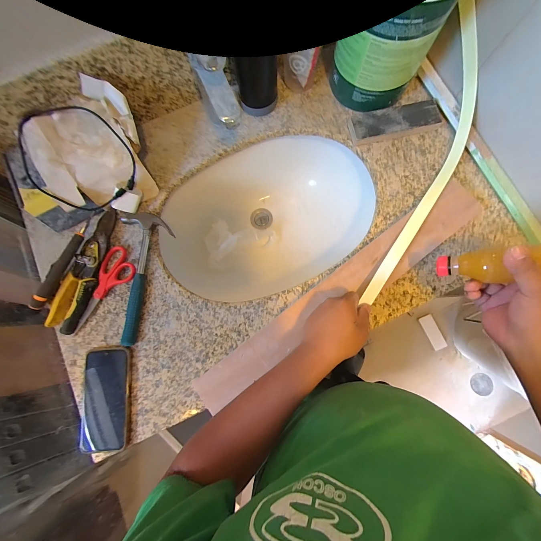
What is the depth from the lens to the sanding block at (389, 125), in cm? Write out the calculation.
Edge pixels: (349, 131), (440, 112)
Actual size across the view ~ 19.0 cm
Size in pixels = sqrt((440 - 349)**2 + (131 - 112)**2) = 93 px
Focal length ~ 230 px
Distance from the camera = focal length * actual size / size in pixels = 230 * 19.0 / 93 = 47.0 cm
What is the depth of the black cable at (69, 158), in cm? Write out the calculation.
Edge pixels: (21, 156), (135, 156)
Actual size across the view ~ 19.8 cm
Size in pixels = 135 - 21 = 114 px
Distance from the camera = focal length * actual size / size in pixels = 230 * 19.8 / 114 = 39.9 cm
